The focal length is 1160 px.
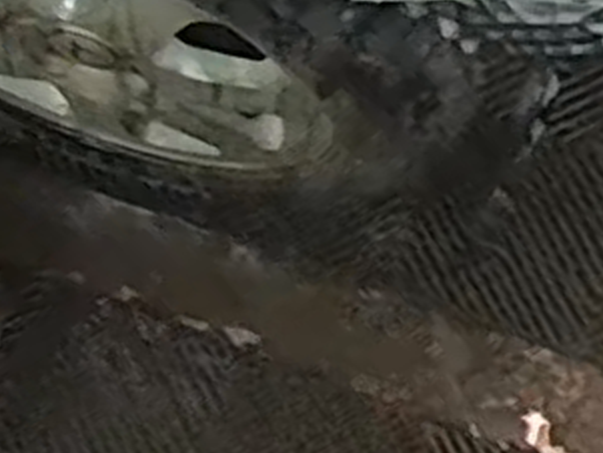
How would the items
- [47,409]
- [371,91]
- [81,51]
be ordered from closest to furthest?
[371,91] < [81,51] < [47,409]

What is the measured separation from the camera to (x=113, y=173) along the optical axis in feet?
3.713

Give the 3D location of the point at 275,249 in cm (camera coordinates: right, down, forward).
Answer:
(-2.7, 2.3, 117.4)

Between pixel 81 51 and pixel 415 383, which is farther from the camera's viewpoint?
pixel 415 383

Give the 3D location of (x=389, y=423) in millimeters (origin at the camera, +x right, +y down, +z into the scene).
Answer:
(87, 196, 1160)

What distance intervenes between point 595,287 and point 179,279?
0.417 metres

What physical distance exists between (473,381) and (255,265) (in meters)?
0.246

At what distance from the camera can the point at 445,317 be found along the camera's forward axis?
118.4 centimetres

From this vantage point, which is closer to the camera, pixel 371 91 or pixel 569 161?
pixel 371 91

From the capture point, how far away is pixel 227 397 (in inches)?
45.40

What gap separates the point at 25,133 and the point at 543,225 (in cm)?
52.6

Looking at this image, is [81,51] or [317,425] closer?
[81,51]

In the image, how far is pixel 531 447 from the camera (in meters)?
1.163

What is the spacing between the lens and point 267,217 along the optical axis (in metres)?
1.169

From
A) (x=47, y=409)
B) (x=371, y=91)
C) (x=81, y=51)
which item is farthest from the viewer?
(x=47, y=409)

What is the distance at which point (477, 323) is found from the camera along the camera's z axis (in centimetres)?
118.5

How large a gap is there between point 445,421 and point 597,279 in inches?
8.23

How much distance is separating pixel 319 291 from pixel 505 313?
7.39 inches

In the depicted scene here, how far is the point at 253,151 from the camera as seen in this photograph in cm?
98.5

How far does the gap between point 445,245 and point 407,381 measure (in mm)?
143

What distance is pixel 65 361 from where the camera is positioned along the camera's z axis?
3.718 feet

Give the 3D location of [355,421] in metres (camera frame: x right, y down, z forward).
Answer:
(0.054, 0.195, 1.160)

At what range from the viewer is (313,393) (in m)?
1.167
